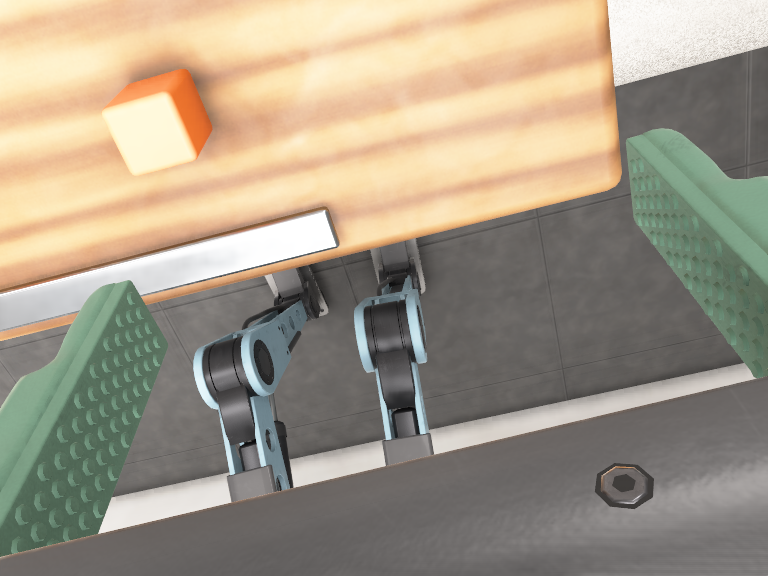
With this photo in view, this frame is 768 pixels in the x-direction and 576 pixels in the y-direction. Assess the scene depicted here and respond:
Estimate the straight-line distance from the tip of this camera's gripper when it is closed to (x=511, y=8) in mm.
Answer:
279

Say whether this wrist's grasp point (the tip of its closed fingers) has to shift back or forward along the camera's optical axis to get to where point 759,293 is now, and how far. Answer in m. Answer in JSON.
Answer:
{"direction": "back", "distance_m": 0.057}

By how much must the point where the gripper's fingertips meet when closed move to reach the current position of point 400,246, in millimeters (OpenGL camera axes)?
(33, 72, -1175)

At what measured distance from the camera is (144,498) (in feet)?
5.623

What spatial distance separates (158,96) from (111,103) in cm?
2.9

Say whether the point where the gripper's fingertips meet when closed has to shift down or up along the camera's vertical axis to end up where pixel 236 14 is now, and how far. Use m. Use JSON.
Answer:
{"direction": "up", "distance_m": 0.143}

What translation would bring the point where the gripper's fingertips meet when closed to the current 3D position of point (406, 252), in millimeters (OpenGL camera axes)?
(45, 61, -1178)

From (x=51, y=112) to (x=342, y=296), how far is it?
3.425 feet

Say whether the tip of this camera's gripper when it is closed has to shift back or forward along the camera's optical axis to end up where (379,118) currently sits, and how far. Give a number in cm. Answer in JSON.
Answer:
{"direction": "forward", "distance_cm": 25.9}

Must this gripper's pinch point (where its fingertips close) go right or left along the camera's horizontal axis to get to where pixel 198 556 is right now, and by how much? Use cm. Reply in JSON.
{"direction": "left", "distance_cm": 1.7}

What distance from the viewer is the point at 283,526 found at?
0.065 meters

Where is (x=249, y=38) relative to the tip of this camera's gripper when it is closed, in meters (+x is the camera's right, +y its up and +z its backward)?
(-0.075, 0.132, -0.232)

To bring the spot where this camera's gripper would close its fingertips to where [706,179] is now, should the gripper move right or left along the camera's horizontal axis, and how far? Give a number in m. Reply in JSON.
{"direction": "right", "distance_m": 0.057}

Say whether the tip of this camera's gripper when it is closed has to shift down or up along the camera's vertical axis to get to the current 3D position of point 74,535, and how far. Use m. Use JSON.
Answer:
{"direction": "down", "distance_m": 0.049}

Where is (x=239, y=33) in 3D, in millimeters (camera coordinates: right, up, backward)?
(-81, 143, -383)

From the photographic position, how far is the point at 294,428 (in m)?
1.635

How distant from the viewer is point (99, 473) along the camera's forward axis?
0.123 meters

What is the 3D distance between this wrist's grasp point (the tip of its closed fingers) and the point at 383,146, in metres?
0.279

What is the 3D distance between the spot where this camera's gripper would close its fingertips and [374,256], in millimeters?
1206

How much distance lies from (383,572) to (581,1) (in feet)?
1.264
